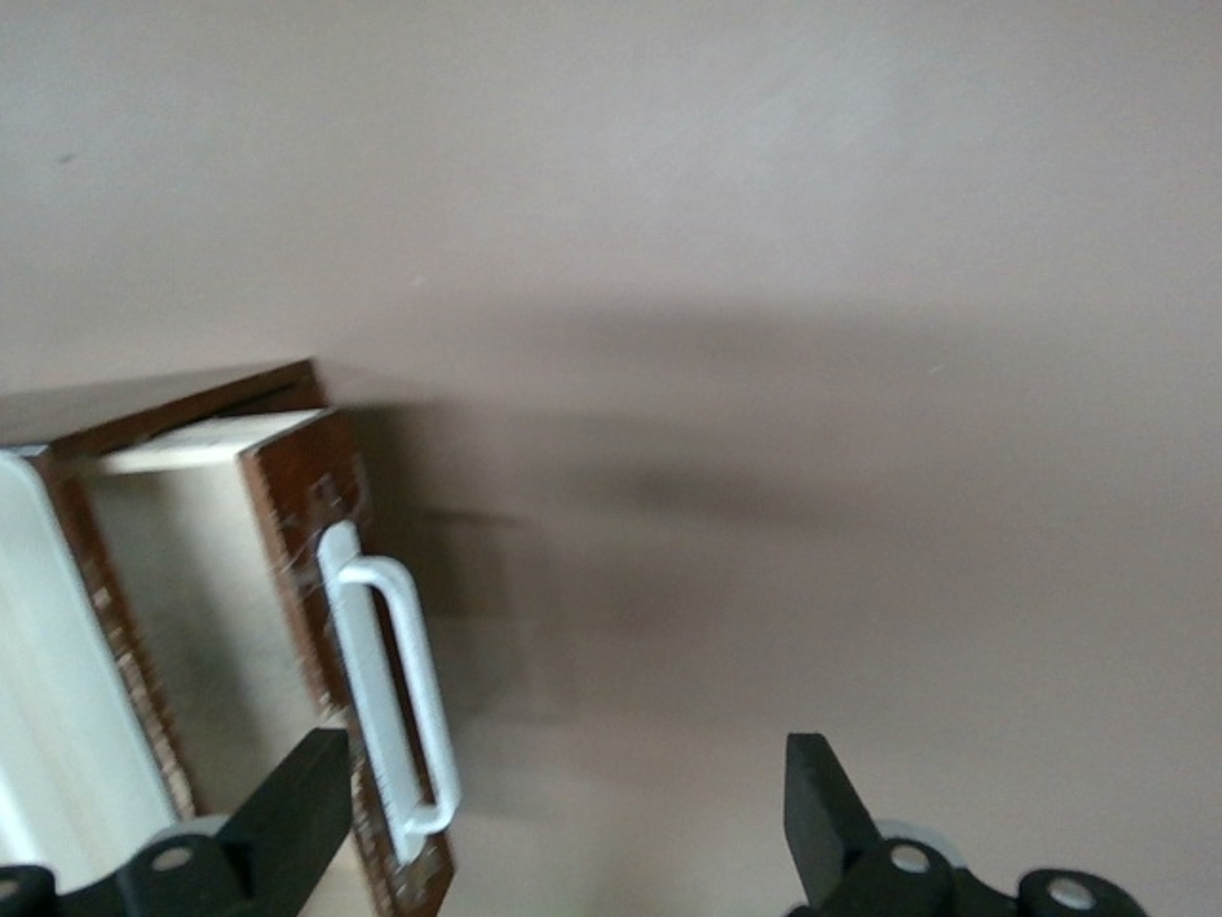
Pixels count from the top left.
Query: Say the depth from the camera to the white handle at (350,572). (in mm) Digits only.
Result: 379
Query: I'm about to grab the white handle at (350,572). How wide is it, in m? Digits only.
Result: 0.043
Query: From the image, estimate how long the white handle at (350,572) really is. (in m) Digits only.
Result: 0.180
